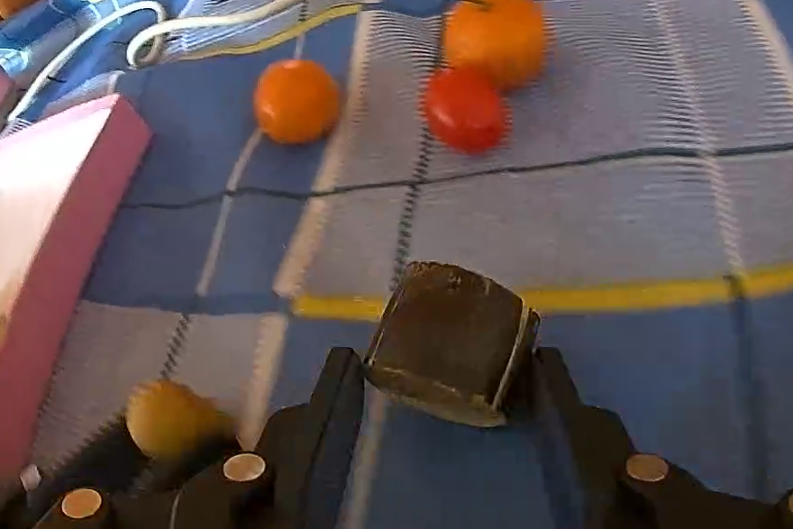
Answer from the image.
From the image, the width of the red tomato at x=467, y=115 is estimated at 3 centimeters.
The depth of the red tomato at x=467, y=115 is 18 centimeters.
